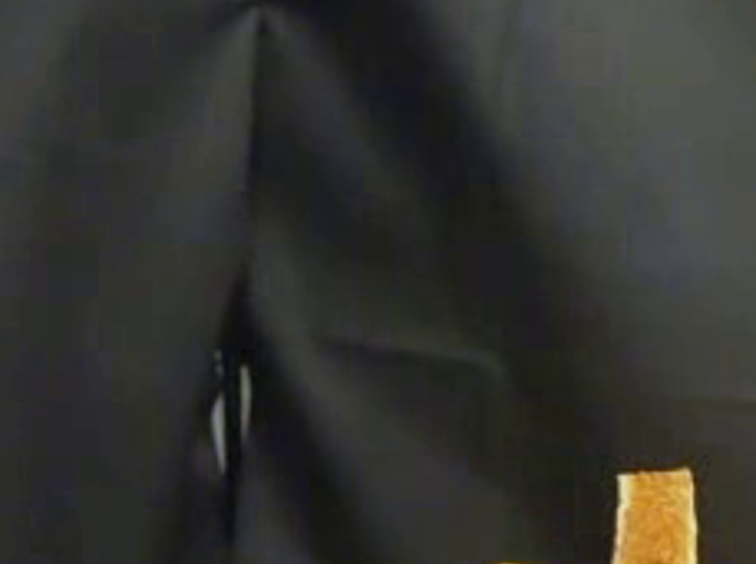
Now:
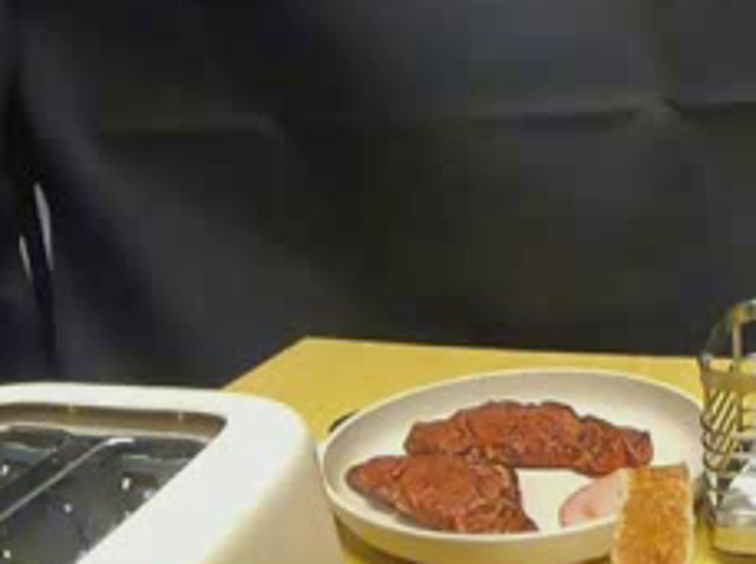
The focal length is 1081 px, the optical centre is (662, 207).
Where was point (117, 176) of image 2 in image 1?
[334, 382]
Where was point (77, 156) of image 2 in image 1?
[295, 355]
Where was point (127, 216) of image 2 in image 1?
[338, 420]
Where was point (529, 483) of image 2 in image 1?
out of view
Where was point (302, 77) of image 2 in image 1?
[537, 324]
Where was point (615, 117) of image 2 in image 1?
out of view
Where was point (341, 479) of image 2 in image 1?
out of view
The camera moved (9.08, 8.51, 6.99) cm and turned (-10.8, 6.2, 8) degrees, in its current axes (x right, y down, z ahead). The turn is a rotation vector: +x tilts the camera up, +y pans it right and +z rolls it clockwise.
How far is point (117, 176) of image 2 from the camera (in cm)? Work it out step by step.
In image 1: (334, 382)
Lens distortion: too large to triangulate
Depth by eye: about 89.3 cm
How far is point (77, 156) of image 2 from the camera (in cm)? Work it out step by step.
In image 1: (295, 355)
Lens distortion: too large to triangulate
Depth by eye: about 89.6 cm
